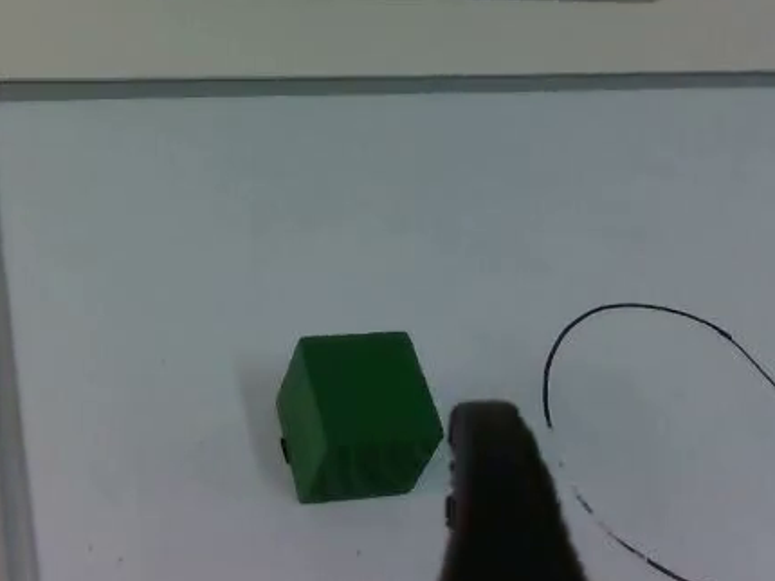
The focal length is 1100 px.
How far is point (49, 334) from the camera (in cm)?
49.0
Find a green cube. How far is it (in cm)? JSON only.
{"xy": [361, 423], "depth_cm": 42.6}
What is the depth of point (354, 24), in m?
0.71
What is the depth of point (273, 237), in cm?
55.9
